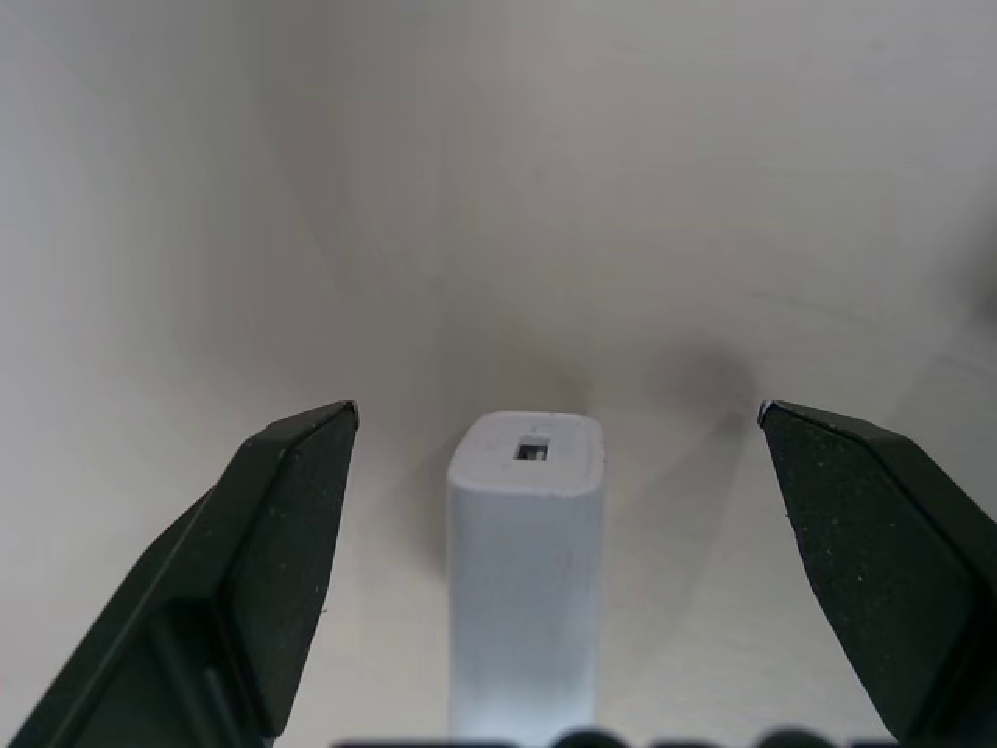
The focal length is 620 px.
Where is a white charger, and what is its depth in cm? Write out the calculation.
Location: (524, 476)
Endpoints: (449, 579), (597, 579)
Size in the image = 597 - 449 = 148 px
Actual size ≈ 2.3 cm
Distance = focal length × actual size / size in the image = 620 × 2.3 / 148 = 9.6 cm
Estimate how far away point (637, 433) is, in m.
0.116
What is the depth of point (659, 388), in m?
0.113
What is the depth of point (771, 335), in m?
0.109
